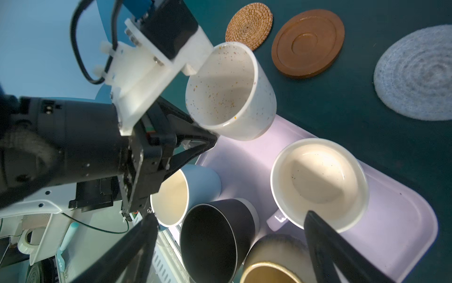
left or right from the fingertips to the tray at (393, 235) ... right
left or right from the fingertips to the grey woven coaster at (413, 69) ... right
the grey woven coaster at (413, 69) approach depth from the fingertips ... 14.5 cm
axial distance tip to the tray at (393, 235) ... 5.1 cm
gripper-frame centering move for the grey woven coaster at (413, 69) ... right 23.7 cm; up 6.3 cm
